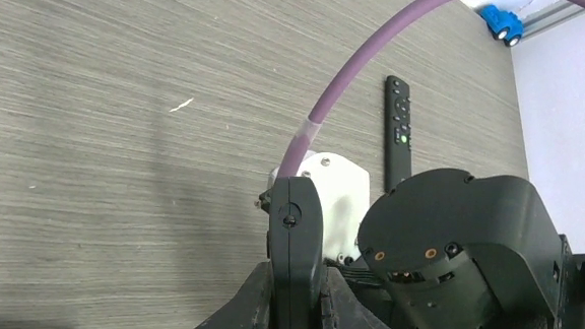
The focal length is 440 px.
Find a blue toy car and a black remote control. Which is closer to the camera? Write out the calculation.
Blue toy car: at (504, 23), depth ≈ 77.9 cm
Black remote control: at (397, 130), depth ≈ 51.3 cm
Depths: 51.3 < 77.9
Answer: black remote control
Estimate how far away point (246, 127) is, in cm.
38.6
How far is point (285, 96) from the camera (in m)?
0.42
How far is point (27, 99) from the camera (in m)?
0.28
